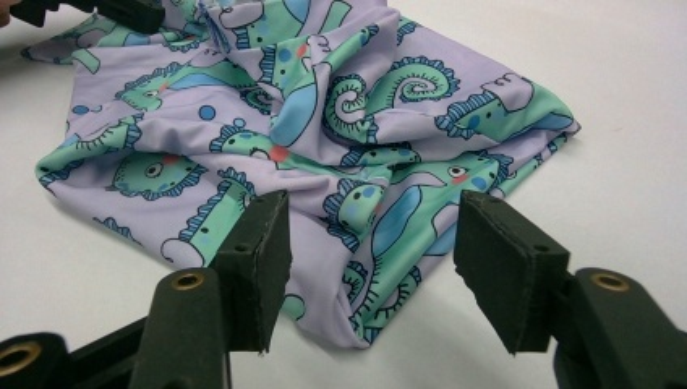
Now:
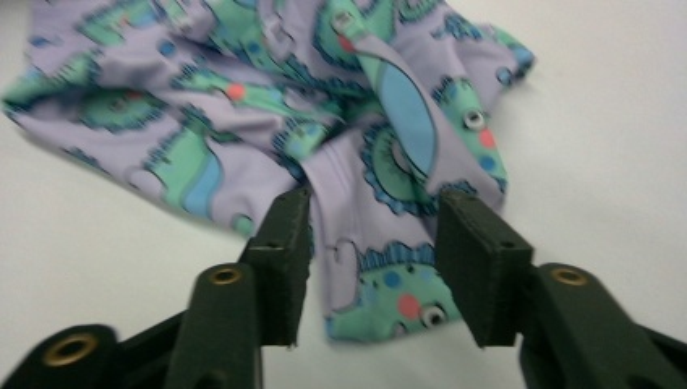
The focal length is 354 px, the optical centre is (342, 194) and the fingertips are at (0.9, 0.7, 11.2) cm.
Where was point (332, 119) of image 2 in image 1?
[383, 179]
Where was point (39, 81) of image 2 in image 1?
[75, 145]
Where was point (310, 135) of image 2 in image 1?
[366, 196]
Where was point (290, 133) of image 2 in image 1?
[345, 195]
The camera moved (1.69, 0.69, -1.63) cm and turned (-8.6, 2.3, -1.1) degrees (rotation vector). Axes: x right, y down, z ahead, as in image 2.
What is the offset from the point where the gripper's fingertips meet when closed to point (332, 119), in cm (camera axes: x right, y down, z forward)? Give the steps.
In image 1: (383, 179)
Lens distortion: small
Corrected for the turn = (383, 179) rotated by (8.6, -2.3, 1.1) degrees = (370, 126)
Parallax in x = 370 - 332 = 38 px
Pixels from centre = 370 - 342 = 28 px
Depth = (focal length × move right - pixels from centre × move ahead) / parallax = (354 × 1.69 - 28 × (-1.63)) / 38 = (598.26 - (-45.64)) / 38 = 643.9 / 38 = 16.9 cm
Right of the camera = (x - centre x) × depth / focal length = (332 - 342) × 16.9 / 354 = -0.5 cm
Down from the camera = (y - centre y) × depth / focal length = (119 - 194) × 16.9 / 354 = -3.6 cm
From the fingertips = (right, down, depth) - fingertips = (-0.5, -3.6, 16.9) - (0.9, 0.7, 11.2) = (-1.4, -4.3, 5.7) cm
Between the fingers? no
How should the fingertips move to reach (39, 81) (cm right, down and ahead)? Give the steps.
In image 1: (75, 145)
Lens distortion: small
Corrected for the turn = (75, 145) rotated by (8.6, -2.3, 1.1) degrees = (44, 81)
Parallax in x = 44 - 39 = 5 px, too small to triangulate
Depth by eye ≈ 16.4 cm
Right of the camera ≈ -14.2 cm
Down from the camera ≈ -5.3 cm
From the fingertips = (right, down, depth) - fingertips = (-14.2, -5.3, 16.4) - (0.9, 0.7, 11.2) = (-15.1, -6.0, 5.2) cm
Between the fingers? no
